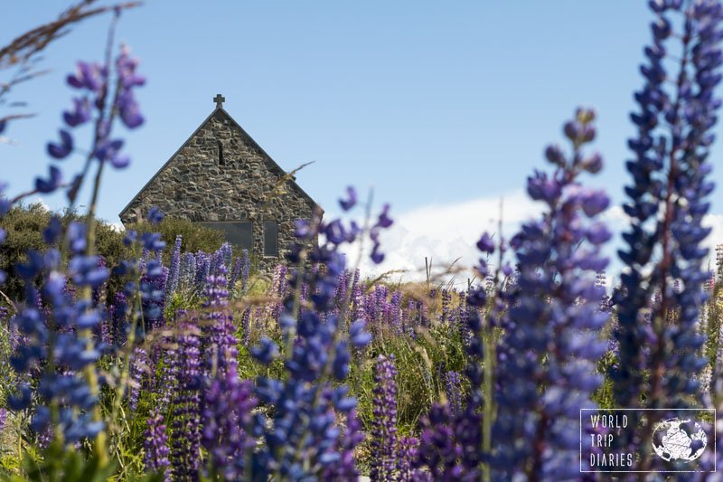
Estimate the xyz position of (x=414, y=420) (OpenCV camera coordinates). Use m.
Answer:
(0.42, 1.41, 5.98)

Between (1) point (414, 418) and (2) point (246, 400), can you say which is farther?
(1) point (414, 418)

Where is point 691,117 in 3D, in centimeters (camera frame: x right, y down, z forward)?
(91, -34, 209)

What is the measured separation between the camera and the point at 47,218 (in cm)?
1419

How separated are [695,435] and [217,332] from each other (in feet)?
5.73

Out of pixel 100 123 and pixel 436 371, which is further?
pixel 436 371

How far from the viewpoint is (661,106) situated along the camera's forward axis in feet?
6.88

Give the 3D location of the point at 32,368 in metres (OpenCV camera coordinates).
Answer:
(-2.16, 0.84, 5.02)

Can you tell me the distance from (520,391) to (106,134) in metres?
1.10

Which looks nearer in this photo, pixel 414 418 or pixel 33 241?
pixel 414 418

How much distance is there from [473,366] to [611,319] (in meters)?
2.03

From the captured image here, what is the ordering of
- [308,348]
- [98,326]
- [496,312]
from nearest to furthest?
[308,348] → [496,312] → [98,326]

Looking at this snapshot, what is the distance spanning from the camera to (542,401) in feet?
6.35

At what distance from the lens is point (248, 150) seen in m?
28.4

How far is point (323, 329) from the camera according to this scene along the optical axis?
1833 millimetres

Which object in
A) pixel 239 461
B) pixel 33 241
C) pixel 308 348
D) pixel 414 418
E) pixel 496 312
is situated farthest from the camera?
pixel 33 241

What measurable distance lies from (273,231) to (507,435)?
26.8 m

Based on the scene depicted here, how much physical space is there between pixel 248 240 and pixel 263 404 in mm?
21592

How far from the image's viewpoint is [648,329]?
82.3 inches

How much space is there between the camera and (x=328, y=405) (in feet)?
9.70

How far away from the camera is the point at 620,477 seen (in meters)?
2.18

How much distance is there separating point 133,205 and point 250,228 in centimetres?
438

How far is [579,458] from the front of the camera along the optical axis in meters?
2.57
